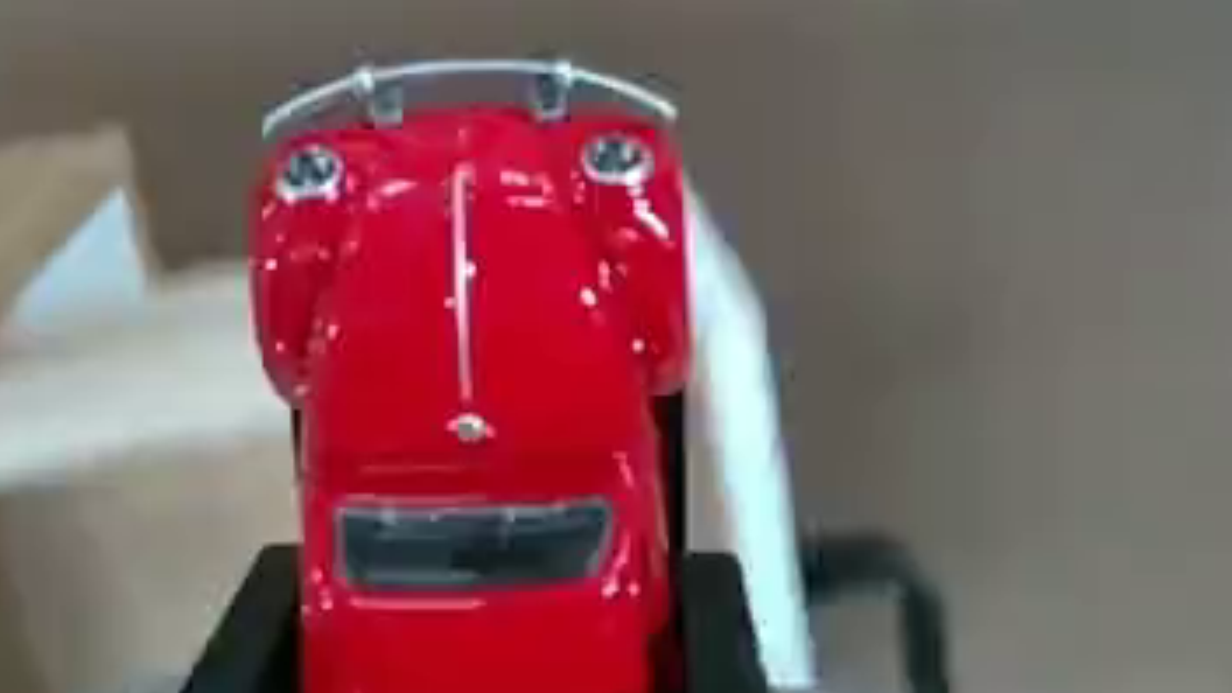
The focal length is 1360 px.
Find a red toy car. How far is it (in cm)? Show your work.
Location: (474, 264)
Edges: (302, 526), (677, 526)
Apparent span = 677 - 302 = 375 px
Physical span ≈ 3.5 cm
Depth = focal length · physical span / apparent span = 1360 · 3.5 / 375 = 12.7 cm
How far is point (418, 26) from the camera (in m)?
0.385
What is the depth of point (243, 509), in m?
0.307
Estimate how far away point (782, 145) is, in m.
0.400
